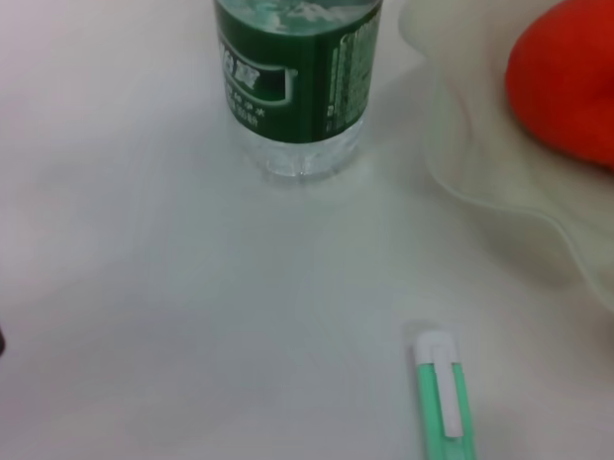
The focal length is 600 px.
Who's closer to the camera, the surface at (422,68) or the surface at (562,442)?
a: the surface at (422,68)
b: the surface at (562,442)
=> b
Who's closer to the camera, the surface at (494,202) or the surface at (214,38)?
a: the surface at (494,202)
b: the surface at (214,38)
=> a
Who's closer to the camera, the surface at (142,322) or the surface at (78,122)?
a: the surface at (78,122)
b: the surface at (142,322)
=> b
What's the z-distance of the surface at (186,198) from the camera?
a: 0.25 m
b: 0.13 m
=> a
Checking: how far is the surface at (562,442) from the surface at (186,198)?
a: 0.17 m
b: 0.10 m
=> a
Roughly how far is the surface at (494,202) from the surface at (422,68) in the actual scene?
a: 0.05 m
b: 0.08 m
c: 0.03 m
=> b
